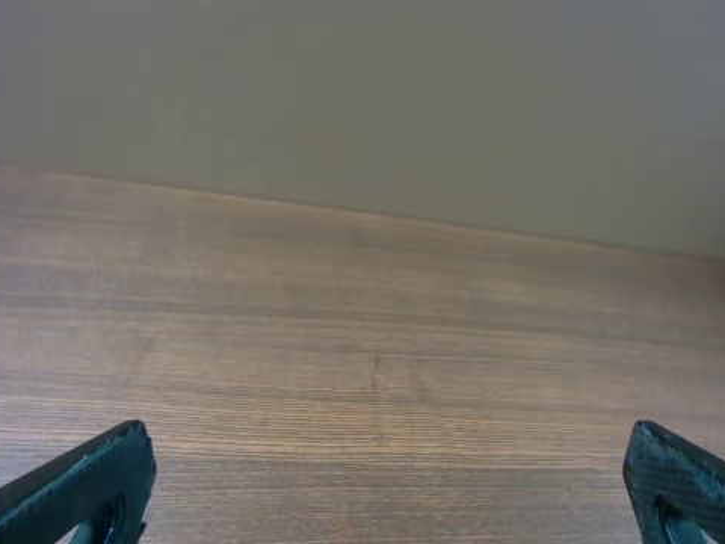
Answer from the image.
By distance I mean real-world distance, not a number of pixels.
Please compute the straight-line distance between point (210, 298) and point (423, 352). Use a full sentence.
The real-world distance between point (210, 298) and point (423, 352) is approximately 18.4 centimeters.

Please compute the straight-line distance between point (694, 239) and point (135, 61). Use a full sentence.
The real-world distance between point (694, 239) and point (135, 61) is approximately 76.0 centimeters.

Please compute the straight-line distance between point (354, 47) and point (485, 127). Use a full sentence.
The real-world distance between point (354, 47) and point (485, 127) is approximately 17.8 centimeters.

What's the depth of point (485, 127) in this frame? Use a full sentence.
In camera coordinates, point (485, 127) has a depth of 57.5 centimeters.

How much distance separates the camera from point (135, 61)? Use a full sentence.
Along the camera's viewing axis, point (135, 61) is 51.5 centimeters out.

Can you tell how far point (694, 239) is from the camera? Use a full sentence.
In this image, the depth of point (694, 239) is roughly 68.7 centimeters.

